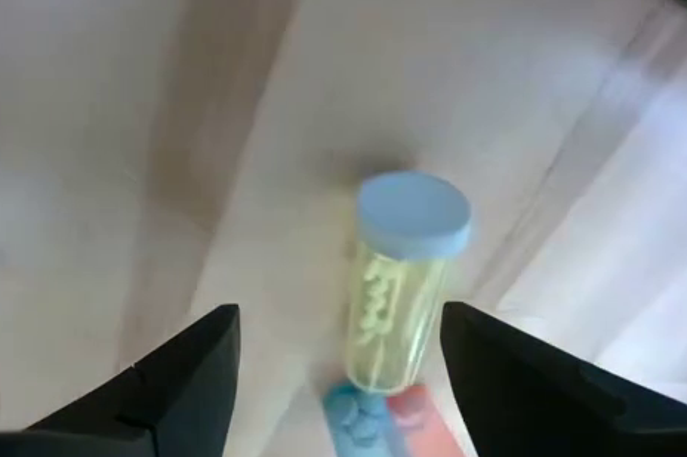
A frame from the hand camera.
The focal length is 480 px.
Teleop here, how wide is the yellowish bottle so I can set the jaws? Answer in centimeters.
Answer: 2.3cm.
